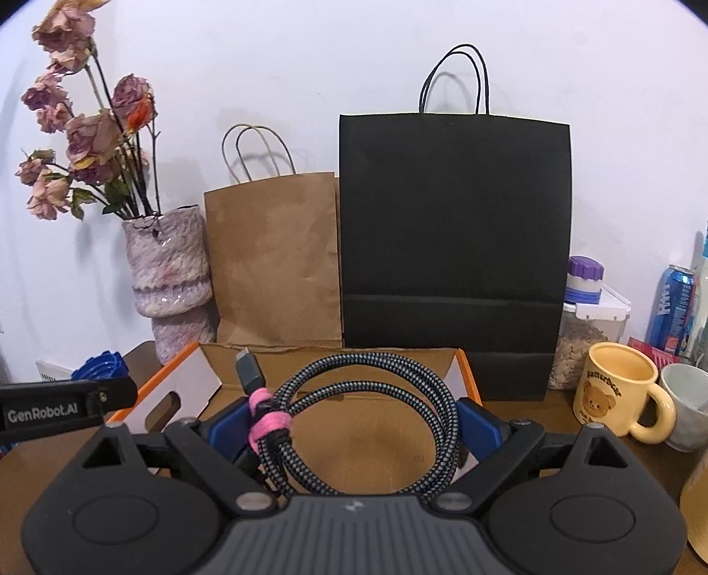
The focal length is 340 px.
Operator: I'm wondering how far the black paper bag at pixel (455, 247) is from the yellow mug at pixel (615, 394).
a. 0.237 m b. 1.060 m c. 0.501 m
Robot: a
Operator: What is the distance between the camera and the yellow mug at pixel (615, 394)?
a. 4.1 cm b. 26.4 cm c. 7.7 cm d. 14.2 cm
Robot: b
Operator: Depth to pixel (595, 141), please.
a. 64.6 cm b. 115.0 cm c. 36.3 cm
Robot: c
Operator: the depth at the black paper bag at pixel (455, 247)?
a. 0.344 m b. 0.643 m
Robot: a
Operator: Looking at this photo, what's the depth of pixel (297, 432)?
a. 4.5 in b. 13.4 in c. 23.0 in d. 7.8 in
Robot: b
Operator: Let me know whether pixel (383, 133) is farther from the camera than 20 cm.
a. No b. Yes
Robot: b
